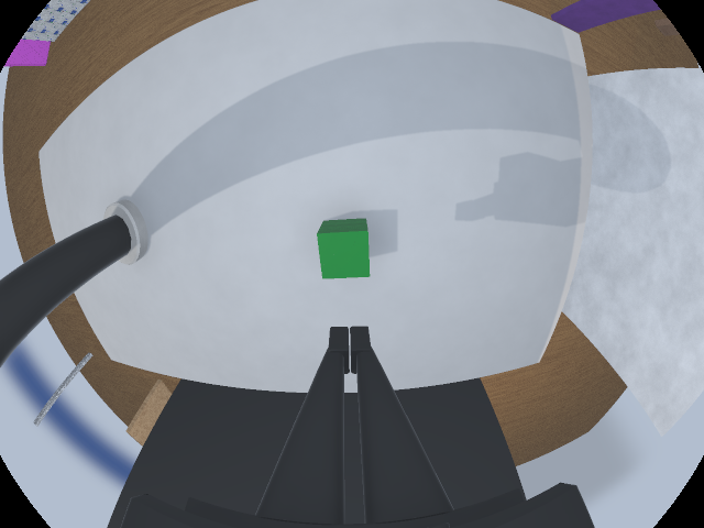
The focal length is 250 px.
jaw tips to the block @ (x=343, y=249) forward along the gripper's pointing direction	10.3 cm
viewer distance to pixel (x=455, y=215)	23.8 cm
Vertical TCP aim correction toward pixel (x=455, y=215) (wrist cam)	Up
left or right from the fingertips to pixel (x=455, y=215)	Right
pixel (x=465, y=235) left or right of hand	Right
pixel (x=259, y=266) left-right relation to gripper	Left
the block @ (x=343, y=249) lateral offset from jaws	0.3 cm left
